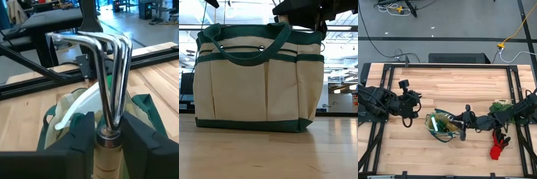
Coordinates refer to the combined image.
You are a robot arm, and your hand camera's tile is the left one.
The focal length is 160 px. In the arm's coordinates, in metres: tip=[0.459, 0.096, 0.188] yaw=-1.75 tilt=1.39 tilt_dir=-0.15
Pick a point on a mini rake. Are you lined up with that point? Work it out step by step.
Mini rake: at (102, 74)
Spot straight below the gripper: (107, 117)
Gap right in the picture ≈ 0.000 m
Gap up in the picture ≈ -0.006 m (measured in the arm's xy plane; from this camera angle, the point appears above the landing spot)
Picture right, in the arm's axes = (cos(yaw), sin(yaw)) = (cos(-1.75), sin(-1.75)) = (-0.178, -0.984)
Picture up, in the arm's axes = (-sin(yaw), cos(yaw)) = (0.984, -0.178)
Move = gap right · picture right + gap up · picture up = 0.000 · (-0.178, -0.984) + (-0.006) · (0.984, -0.178) = (-0.006, 0.001) m
New position = tip + move = (0.459, 0.096) + (-0.006, 0.001) = (0.453, 0.097) m
Length of the move = √((-0.006)² + 0.001²) = 0.006 m
Lined up (within 0.02 m)? 0.006 < 0.02, so yes
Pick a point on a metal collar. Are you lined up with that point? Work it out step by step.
Metal collar: at (108, 141)
Spot straight below the gripper: (107, 117)
Gap right in the picture ≈ -0.001 m
Gap up in the picture ≈ -0.021 m
Picture right, in the arm's axes = (cos(yaw), sin(yaw)) = (cos(-1.75), sin(-1.75)) = (-0.178, -0.984)
Picture up, in the arm's axes = (-sin(yaw), cos(yaw)) = (0.984, -0.178)
Move = gap right · picture right + gap up · picture up = -0.001 · (-0.178, -0.984) + (-0.021) · (0.984, -0.178) = (-0.020, 0.005) m
New position = tip + move = (0.459, 0.096) + (-0.020, 0.005) = (0.439, 0.101) m
Length of the move = √((-0.020)² + 0.005²) = 0.021 m
Lined up (within 0.02 m)? 0.021 ≥ 0.02, so no
